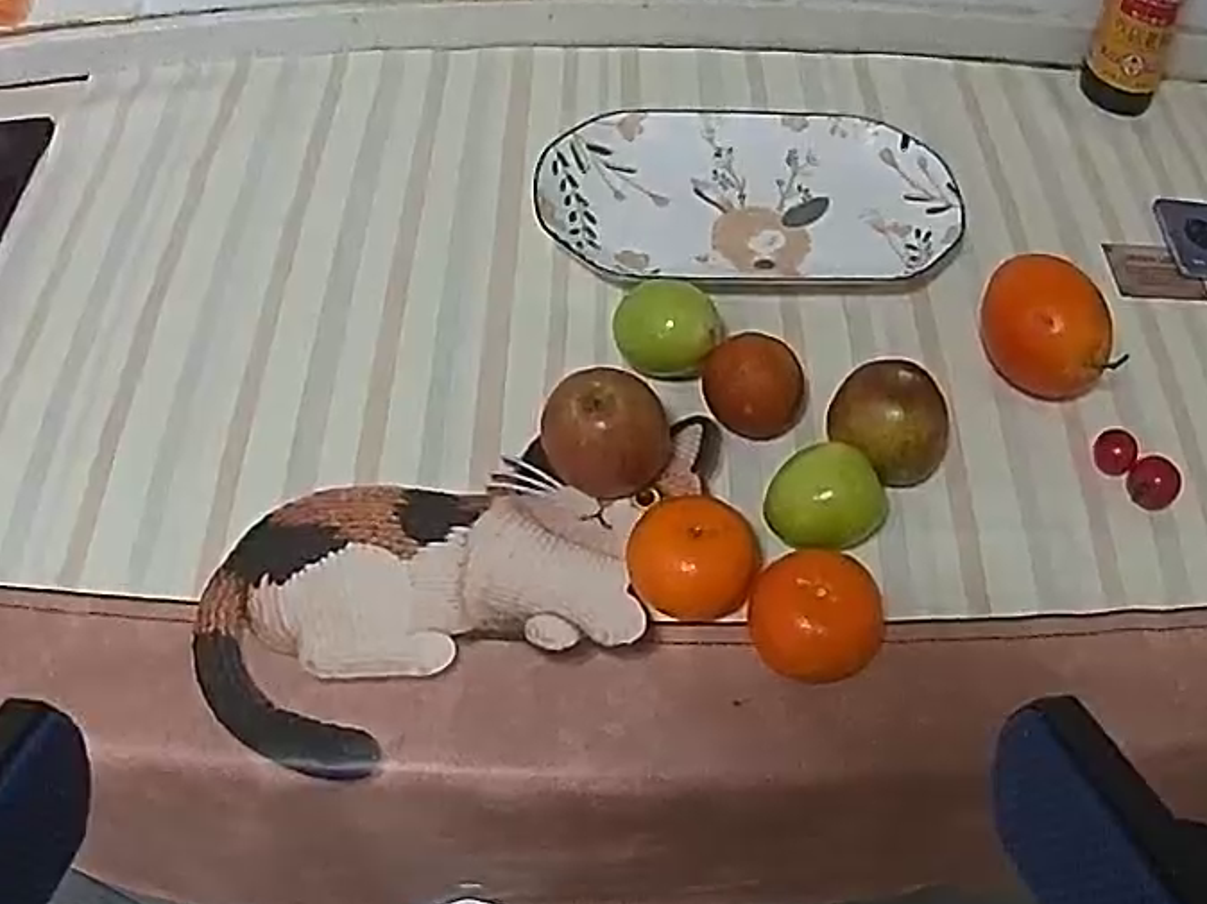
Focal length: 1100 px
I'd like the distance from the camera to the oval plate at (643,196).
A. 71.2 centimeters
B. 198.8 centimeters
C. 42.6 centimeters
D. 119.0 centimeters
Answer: A
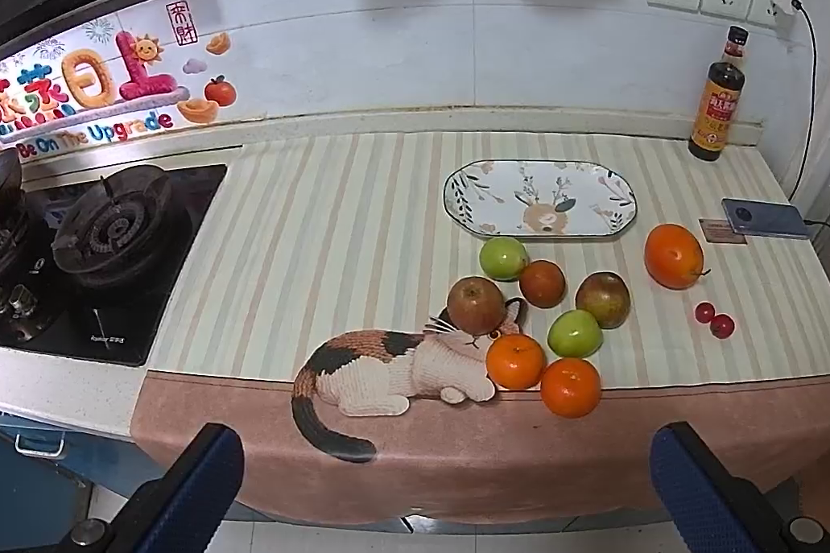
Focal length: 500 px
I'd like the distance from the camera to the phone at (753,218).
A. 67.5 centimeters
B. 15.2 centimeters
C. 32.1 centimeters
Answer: A
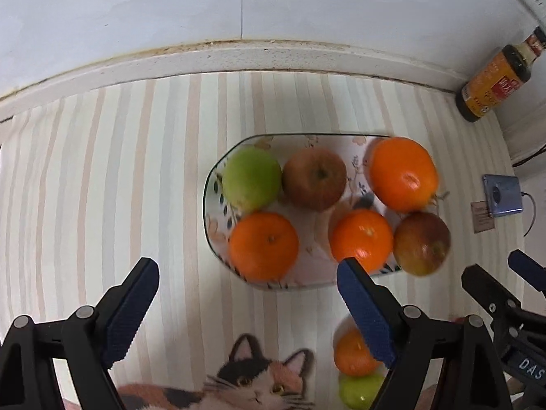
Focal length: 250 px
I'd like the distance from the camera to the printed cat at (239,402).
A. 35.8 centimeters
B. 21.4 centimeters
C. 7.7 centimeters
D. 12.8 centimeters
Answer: B
